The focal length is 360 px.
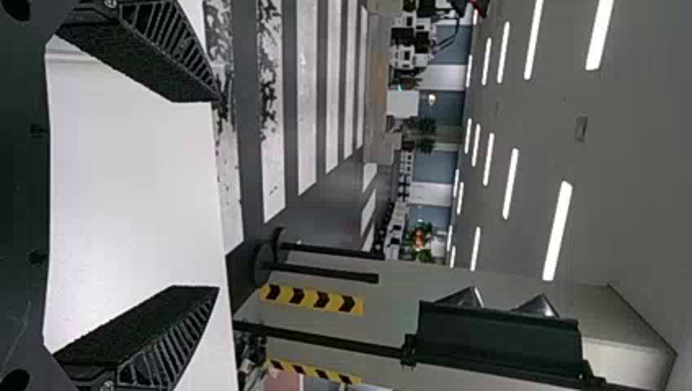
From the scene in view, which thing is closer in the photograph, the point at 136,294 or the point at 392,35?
the point at 136,294

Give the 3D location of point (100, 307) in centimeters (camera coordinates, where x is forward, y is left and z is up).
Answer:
(43.9, 30.8, -14.2)

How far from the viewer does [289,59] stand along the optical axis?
2.86 metres

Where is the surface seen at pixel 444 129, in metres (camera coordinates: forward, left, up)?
(13.791, -3.839, 2.517)

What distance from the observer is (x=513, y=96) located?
6585 mm

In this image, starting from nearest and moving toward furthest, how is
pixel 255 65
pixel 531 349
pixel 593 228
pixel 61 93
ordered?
pixel 61 93 → pixel 531 349 → pixel 255 65 → pixel 593 228

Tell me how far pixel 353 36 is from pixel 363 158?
2.34 m

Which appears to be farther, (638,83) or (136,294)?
(638,83)

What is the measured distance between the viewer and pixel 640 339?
2.21 meters

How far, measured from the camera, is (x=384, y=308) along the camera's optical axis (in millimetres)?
2559

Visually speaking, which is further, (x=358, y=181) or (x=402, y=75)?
(x=402, y=75)

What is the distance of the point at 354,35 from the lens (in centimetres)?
510.9

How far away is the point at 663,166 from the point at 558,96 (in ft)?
7.49

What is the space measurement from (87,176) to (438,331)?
5.319 ft

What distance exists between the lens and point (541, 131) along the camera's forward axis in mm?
4888

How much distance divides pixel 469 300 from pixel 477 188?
27.068ft

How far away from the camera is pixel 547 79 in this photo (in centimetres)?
478.8

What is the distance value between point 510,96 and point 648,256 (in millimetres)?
5153

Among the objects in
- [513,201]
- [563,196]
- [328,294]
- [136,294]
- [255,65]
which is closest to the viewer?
[136,294]

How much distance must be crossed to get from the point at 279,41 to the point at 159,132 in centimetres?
239.0

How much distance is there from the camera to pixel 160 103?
20.00 inches

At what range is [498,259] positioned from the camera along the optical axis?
6608mm

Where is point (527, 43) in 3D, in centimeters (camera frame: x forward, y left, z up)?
(592.4, -306.5, 255.1)
